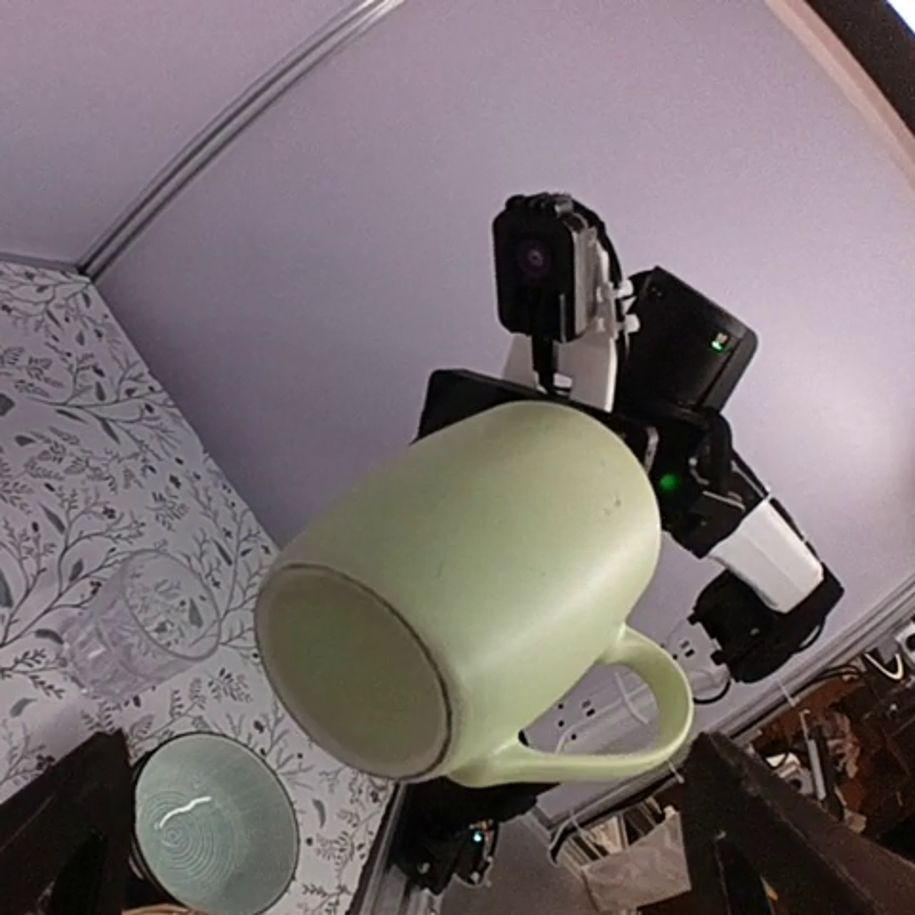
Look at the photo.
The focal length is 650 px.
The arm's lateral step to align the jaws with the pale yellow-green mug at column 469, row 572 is 1.2 cm to the right.
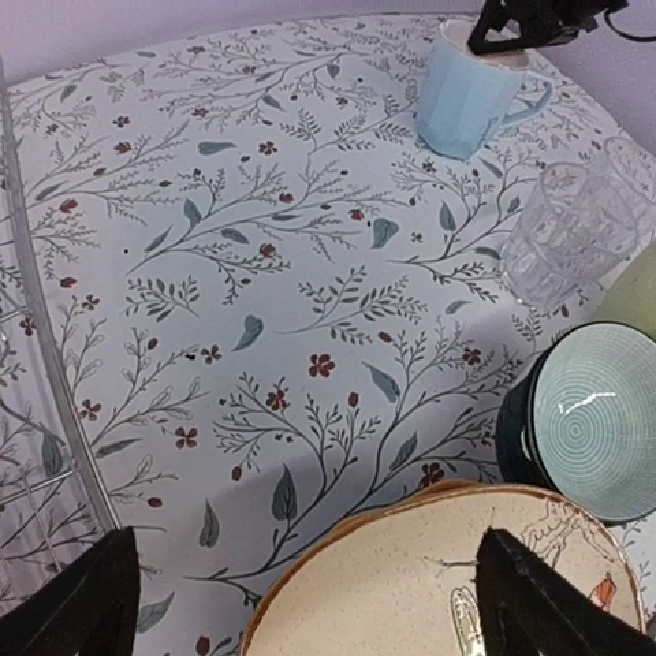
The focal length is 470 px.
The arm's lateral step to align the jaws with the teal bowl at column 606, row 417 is 17.9 cm to the right.
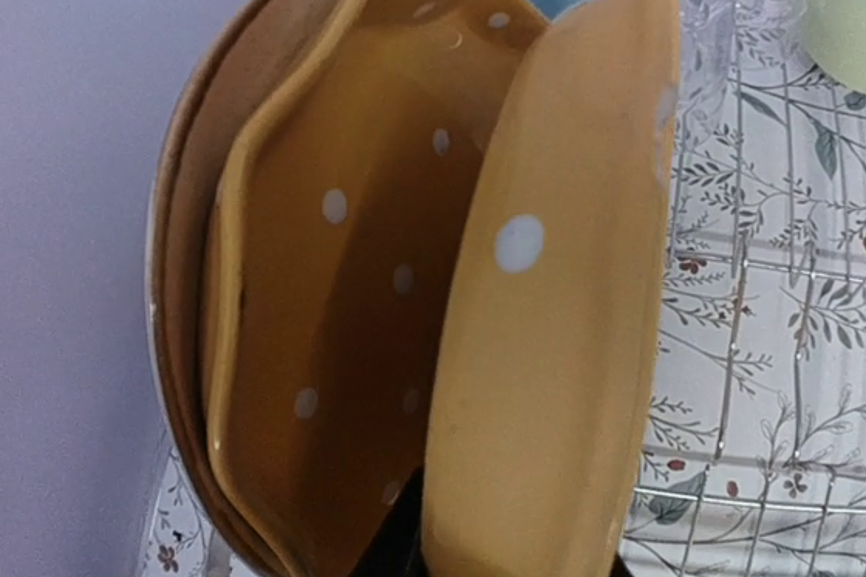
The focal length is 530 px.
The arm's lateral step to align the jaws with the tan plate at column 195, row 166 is 4.8 cm to the left.
